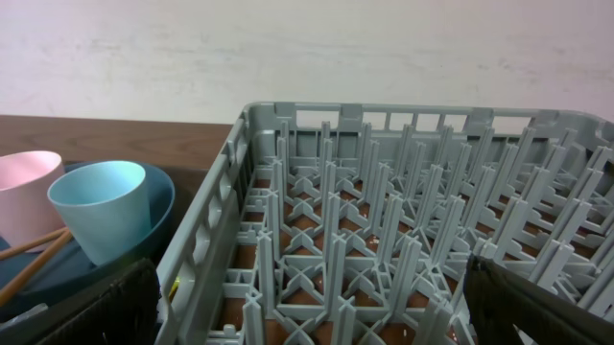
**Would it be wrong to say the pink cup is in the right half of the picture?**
yes

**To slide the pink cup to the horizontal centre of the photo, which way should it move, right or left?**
right

